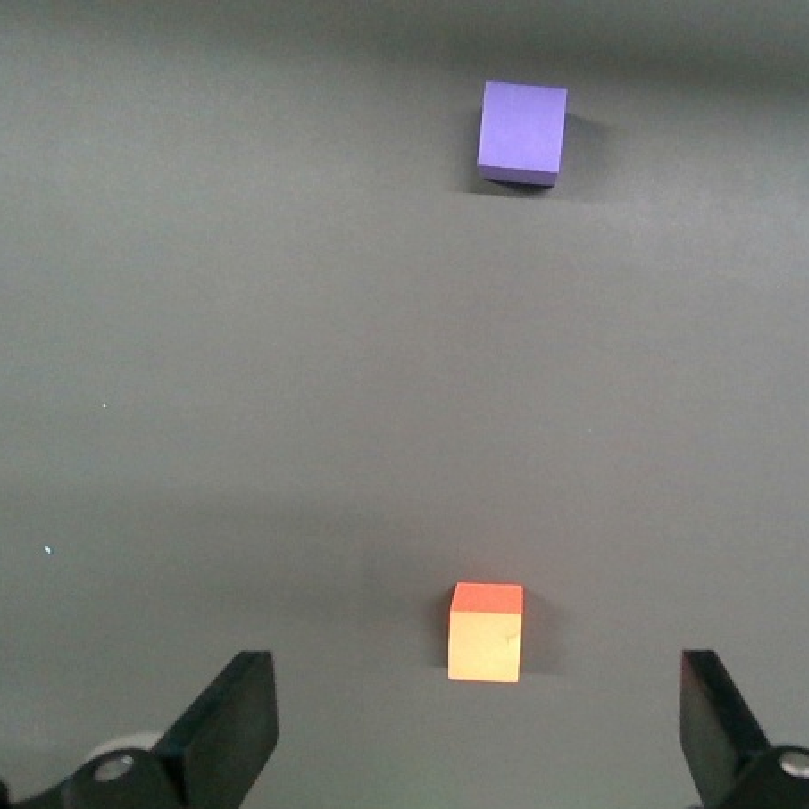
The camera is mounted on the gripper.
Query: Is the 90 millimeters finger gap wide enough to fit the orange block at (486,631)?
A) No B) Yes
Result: B
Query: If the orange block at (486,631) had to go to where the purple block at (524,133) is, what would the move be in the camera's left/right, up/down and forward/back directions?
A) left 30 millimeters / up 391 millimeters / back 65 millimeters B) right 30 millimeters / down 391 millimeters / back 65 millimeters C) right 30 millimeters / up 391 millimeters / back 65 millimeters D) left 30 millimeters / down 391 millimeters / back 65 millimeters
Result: C
